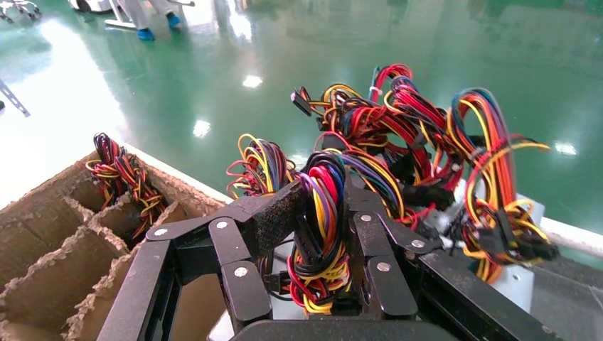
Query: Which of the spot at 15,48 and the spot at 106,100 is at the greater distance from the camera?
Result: the spot at 15,48
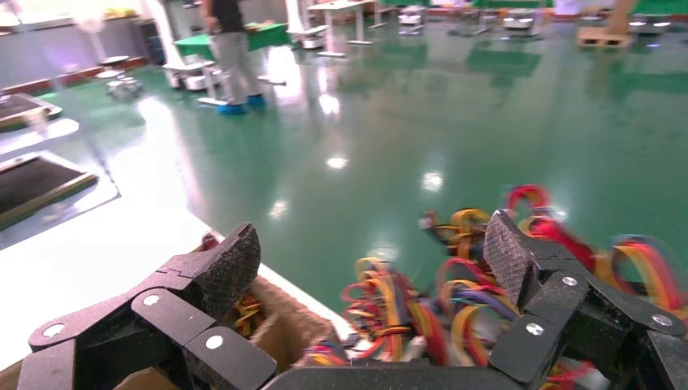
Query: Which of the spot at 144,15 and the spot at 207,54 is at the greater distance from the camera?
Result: the spot at 144,15
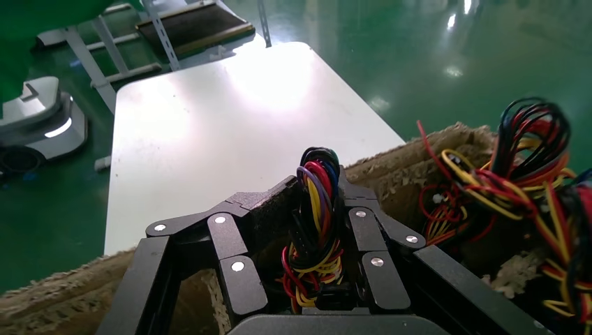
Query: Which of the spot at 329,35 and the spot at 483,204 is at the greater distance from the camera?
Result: the spot at 329,35
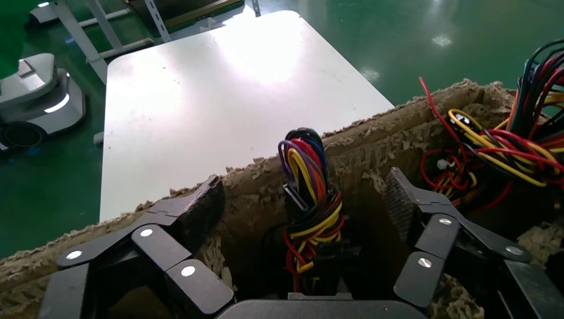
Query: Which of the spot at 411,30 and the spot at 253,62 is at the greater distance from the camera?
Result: the spot at 411,30
